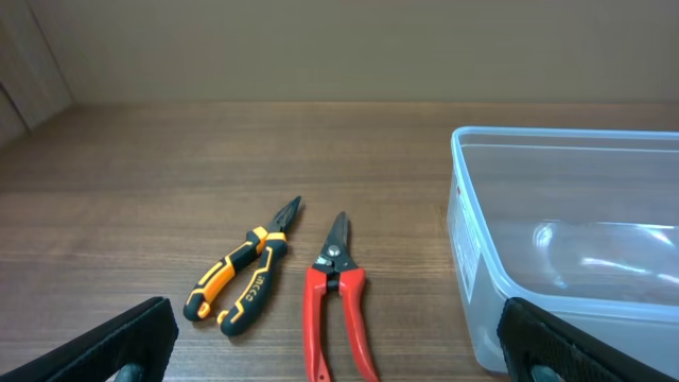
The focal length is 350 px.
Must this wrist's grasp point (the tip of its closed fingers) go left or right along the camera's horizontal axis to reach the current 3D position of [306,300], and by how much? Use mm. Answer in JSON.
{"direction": "left", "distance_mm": 27}

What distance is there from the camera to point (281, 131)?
0.527 m

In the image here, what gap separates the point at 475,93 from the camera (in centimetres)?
59.0

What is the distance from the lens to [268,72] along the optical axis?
591 millimetres

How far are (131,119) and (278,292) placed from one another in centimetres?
46.4

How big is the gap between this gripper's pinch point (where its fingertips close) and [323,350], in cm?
17.6

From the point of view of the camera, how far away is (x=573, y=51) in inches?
21.09

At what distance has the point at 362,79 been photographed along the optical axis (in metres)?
0.588

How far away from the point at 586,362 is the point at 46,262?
0.420m

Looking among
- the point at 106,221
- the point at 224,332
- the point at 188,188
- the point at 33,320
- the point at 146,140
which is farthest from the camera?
the point at 146,140

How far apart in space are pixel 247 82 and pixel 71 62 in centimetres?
31.4

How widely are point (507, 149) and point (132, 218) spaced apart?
1.275 feet

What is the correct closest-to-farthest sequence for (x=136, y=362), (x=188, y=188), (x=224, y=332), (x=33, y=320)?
(x=136, y=362) → (x=224, y=332) → (x=33, y=320) → (x=188, y=188)

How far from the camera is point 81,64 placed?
1.975ft

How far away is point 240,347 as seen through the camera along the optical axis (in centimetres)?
25.3

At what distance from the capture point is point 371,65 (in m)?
0.572

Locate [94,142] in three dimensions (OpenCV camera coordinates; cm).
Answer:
(-37.2, -7.4, 51.6)

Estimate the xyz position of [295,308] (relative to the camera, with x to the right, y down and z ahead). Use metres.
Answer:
(-0.037, 0.095, 0.280)

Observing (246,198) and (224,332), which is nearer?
(224,332)

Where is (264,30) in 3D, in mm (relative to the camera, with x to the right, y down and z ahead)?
(-122, -259, 550)

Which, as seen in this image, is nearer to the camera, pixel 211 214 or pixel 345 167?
pixel 211 214

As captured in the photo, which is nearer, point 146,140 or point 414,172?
point 414,172

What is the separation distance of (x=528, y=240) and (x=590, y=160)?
8.9 cm

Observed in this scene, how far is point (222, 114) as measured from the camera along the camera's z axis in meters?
0.582

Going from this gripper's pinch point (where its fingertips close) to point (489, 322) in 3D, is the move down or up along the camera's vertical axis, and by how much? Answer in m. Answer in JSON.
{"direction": "down", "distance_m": 0.045}

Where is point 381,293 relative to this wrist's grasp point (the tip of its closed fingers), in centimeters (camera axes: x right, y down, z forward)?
(3.5, 5.2, 19.4)

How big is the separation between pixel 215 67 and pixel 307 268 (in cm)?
44.0
